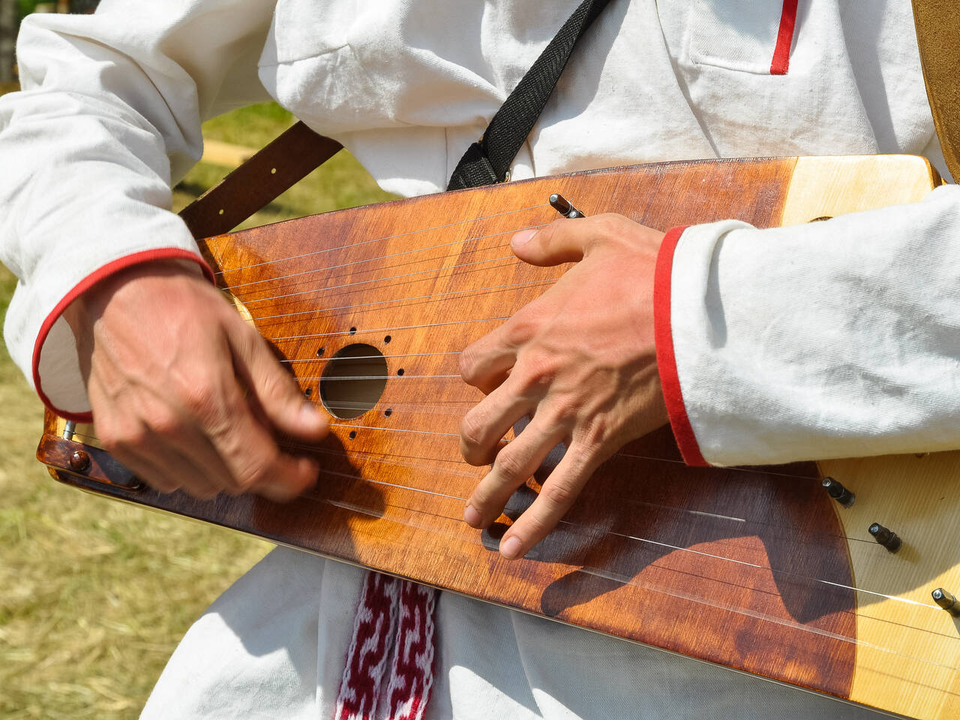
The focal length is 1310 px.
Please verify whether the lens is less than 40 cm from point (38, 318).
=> no
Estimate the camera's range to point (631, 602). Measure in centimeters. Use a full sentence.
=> Point (631, 602) lies at roughly 74.9 cm from the camera.
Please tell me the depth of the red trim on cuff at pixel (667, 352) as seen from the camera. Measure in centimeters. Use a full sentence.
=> The red trim on cuff at pixel (667, 352) appears at a camera distance of 68.9 cm.
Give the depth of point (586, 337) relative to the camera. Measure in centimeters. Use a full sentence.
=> Point (586, 337) is at a depth of 72.5 cm.
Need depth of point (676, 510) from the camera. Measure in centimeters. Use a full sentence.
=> Looking through the camera, point (676, 510) is about 75.2 cm away.
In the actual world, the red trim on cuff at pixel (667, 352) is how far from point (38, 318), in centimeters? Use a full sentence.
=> The straight-line distance between the red trim on cuff at pixel (667, 352) and point (38, 318) is 44.5 cm.
